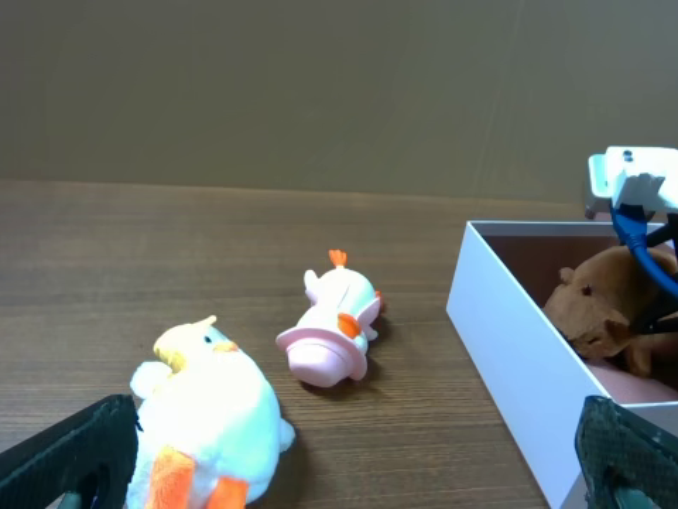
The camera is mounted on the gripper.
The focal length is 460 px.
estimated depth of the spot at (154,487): 19.6 centimetres
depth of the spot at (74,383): 31.5 centimetres
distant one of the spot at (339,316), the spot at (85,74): the spot at (85,74)
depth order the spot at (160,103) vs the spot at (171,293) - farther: the spot at (160,103)
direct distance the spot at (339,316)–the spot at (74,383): 18.4 centimetres
